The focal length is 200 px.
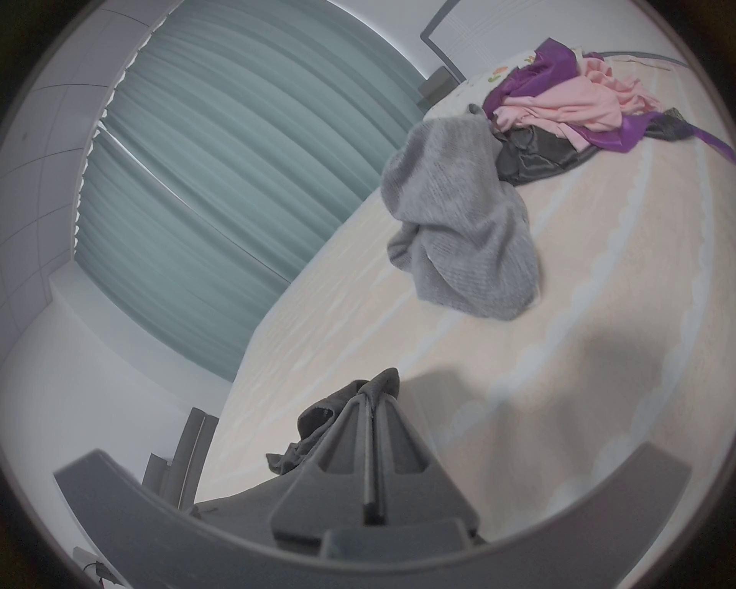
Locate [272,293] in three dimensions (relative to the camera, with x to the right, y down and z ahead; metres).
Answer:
(-0.755, -0.008, 1.481)

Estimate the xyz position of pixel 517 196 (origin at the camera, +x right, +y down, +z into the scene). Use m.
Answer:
(0.167, -0.109, 0.174)

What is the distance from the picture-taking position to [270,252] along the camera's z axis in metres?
1.318

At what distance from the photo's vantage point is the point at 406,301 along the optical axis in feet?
0.759

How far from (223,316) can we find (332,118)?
177.1 cm

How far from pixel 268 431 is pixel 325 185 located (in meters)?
1.284

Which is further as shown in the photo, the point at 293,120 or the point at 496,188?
the point at 293,120

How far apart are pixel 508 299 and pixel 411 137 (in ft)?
0.556

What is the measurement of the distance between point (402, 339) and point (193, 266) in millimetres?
1797

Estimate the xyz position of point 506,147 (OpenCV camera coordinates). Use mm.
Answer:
(175, -186, 181)

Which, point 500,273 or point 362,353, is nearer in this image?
point 500,273

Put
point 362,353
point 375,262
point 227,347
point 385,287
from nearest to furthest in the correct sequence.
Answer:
point 362,353, point 385,287, point 375,262, point 227,347

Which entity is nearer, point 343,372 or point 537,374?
point 537,374

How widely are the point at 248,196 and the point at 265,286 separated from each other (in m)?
0.669

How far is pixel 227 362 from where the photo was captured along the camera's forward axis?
1848mm

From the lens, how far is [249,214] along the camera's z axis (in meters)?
1.160

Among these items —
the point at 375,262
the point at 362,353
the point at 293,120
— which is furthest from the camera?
the point at 293,120

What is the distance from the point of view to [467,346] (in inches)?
5.65

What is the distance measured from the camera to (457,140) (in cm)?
14.4

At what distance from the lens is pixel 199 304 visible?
1.441 meters

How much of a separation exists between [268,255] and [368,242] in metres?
1.118

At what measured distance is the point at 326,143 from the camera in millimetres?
1026

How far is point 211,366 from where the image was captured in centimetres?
184.6
